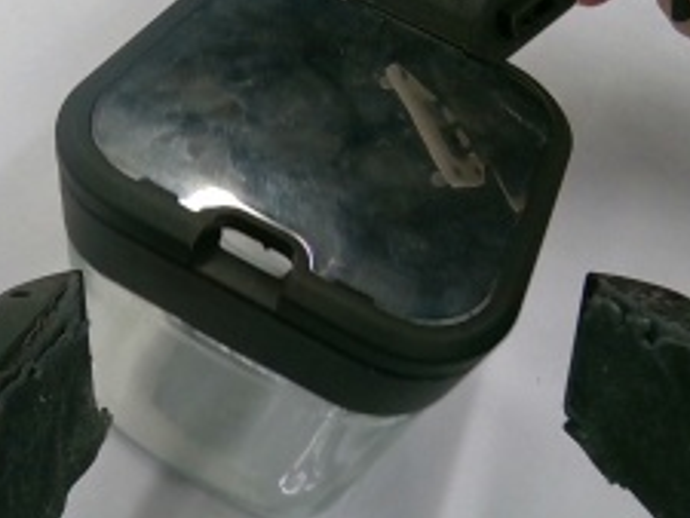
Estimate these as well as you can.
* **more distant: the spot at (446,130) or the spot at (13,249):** the spot at (13,249)
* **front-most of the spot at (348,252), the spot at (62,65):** the spot at (348,252)
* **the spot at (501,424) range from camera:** 0.19 meters
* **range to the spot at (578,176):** 0.26 meters
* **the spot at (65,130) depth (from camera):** 0.10 meters
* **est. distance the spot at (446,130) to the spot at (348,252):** 0.04 meters
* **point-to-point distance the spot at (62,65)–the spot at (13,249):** 0.08 meters
